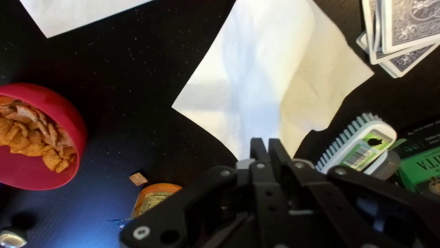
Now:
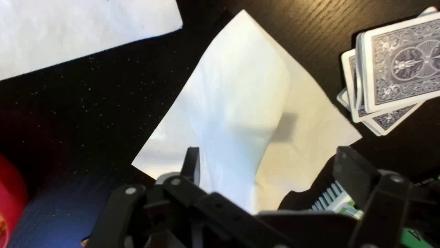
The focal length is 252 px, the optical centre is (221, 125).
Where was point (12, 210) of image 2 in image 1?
[80, 143]
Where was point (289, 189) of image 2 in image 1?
[310, 128]
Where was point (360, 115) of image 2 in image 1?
[377, 57]
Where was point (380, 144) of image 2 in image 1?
[395, 86]
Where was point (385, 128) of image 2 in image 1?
[401, 70]
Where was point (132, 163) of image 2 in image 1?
[172, 106]
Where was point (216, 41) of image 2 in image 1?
out of view
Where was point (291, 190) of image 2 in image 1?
[312, 130]
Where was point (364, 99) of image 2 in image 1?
[382, 40]
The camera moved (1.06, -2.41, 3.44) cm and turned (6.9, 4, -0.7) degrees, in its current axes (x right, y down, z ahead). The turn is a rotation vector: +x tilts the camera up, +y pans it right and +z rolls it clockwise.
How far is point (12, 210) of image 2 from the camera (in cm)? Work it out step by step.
Same point in image 1: (80, 143)
Lens distortion: small
Corrected for the turn = (80, 143) rotated by (-6.9, -4, 0.7) degrees = (53, 173)
Shift in x = 53 − 12 = 41 px
Pixels from centre = 53 − 221 = -168 px
Depth = (focal length × move right − pixels from centre × move ahead) ÷ shift = (252 × 1.06 − (-168) × 3.44) ÷ 41 = (267.12 − (-577.92)) ÷ 41 = 845.04 ÷ 41 = 20.6 cm
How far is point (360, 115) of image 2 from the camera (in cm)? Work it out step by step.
Same point in image 1: (377, 57)
Lens distortion: small
Corrected for the turn = (377, 57) rotated by (-6.9, -4, 0.7) degrees = (351, 92)
Shift in y = 92 − 115 = -23 px
Pixels from centre = 92 − 125 = -33 px
Depth = (focal length × move down − pixels from centre × move ahead) ÷ shift = (252 × (-2.41) − (-33) × 3.44) ÷ (-23) = (-607.32 − (-113.52)) ÷ (-23) = -493.8 ÷ (-23) = 21.5 cm
